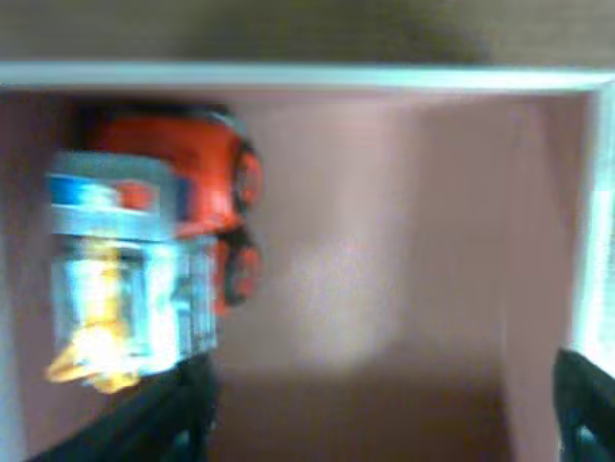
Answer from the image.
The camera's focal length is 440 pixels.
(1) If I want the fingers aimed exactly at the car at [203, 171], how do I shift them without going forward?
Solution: left 69 millimetres / up 14 millimetres
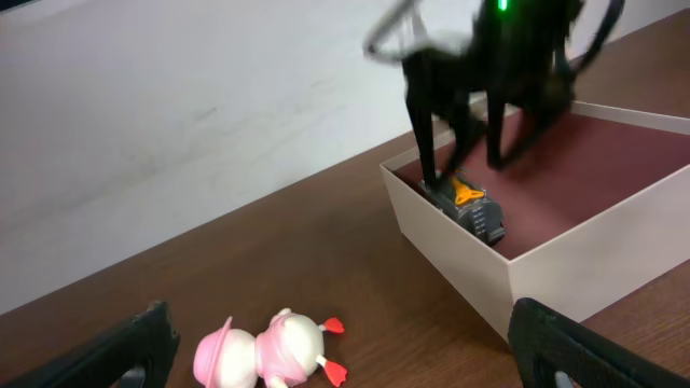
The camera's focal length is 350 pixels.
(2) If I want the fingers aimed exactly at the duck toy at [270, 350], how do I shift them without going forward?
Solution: left 60 millimetres / down 160 millimetres
